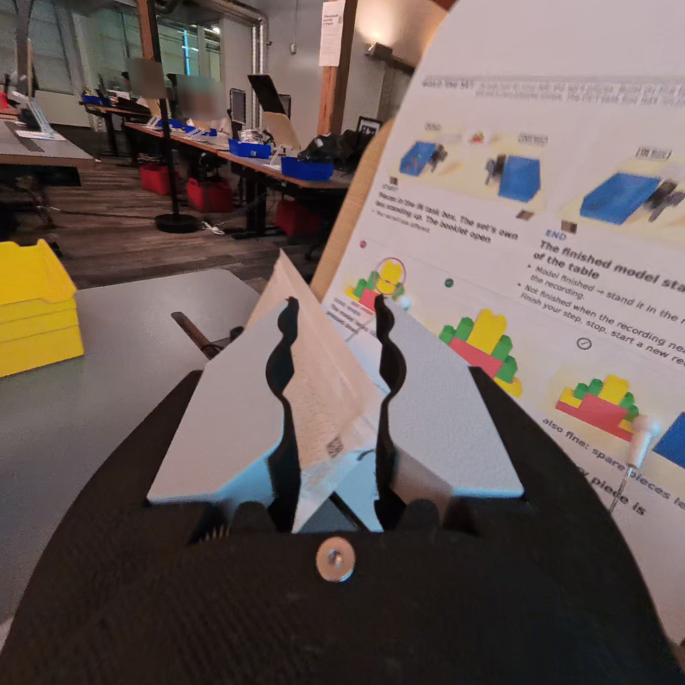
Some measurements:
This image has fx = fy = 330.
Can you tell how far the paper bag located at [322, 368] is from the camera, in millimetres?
It's about 254 mm away.
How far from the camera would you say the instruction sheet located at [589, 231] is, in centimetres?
17.9 cm, roughly.
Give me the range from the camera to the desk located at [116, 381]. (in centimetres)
Approximately 43.2 cm.
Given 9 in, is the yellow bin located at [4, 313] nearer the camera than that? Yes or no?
no
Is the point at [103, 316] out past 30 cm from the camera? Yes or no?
yes
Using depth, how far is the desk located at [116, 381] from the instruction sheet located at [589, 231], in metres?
Around 0.508 m.
